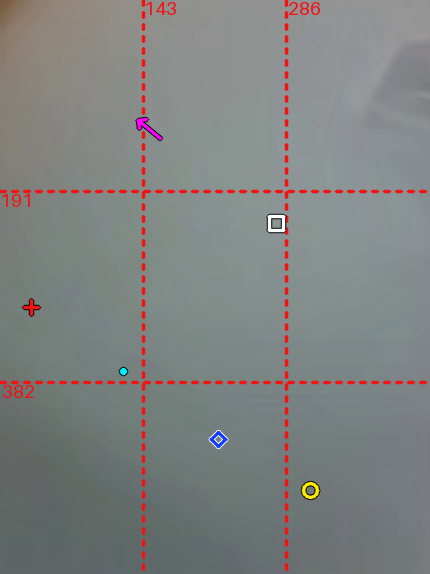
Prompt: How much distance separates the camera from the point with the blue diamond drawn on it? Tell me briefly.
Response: Estimated at 10.4 inches.

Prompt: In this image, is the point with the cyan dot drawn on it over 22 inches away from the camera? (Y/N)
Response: N.

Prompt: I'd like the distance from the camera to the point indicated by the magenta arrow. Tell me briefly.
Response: 10.5 inches.

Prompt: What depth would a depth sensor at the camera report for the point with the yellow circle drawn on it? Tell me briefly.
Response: Looks like 10.2 inches.

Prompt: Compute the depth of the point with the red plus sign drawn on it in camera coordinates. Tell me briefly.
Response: Somewhere near 10.9 inches.

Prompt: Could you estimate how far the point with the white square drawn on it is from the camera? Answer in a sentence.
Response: It's roughly 10.2 inches from the lens.

